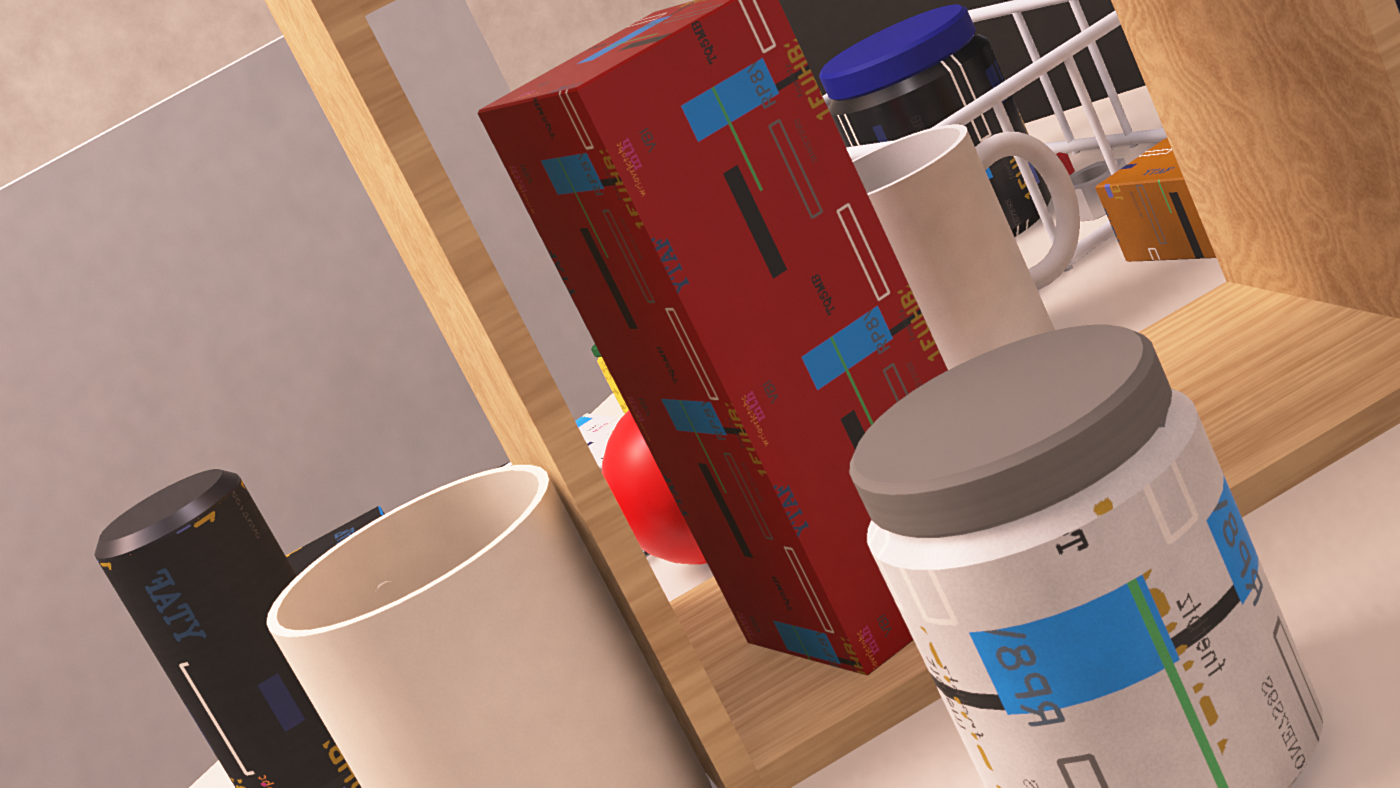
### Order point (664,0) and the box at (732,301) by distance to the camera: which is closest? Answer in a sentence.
The box at (732,301) sits closer.

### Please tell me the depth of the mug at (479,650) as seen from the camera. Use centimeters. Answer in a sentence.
That's 54.7 centimetres.

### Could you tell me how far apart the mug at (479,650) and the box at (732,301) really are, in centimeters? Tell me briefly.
Estimated: 12.3 centimetres.

